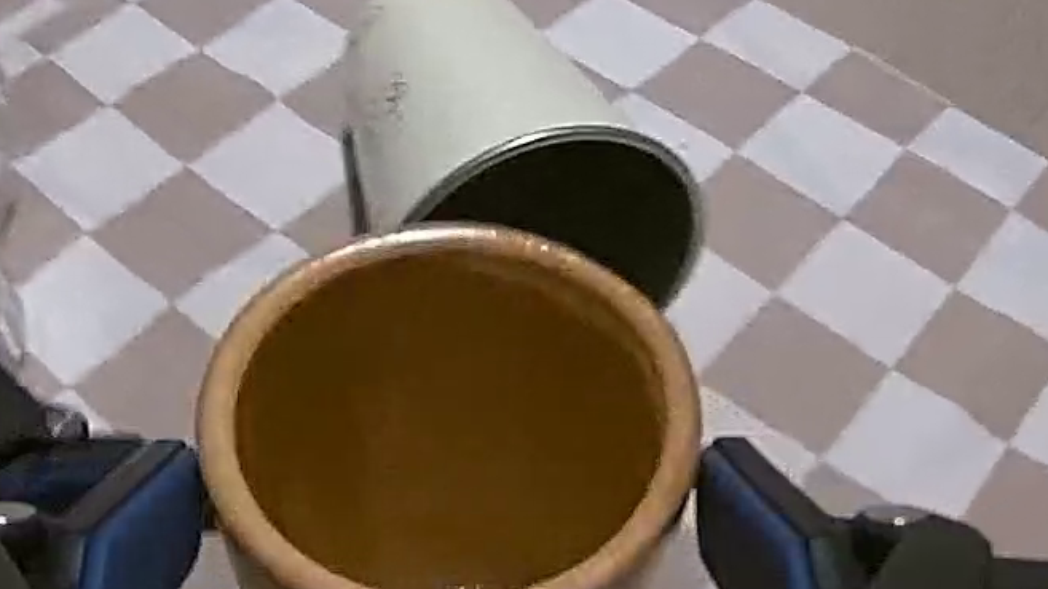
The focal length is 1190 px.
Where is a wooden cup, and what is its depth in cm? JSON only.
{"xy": [445, 423], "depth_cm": 17.7}
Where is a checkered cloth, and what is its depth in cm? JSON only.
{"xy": [924, 315], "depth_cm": 32.5}
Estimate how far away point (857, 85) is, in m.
0.391
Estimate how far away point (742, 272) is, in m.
0.338
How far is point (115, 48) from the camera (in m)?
0.405
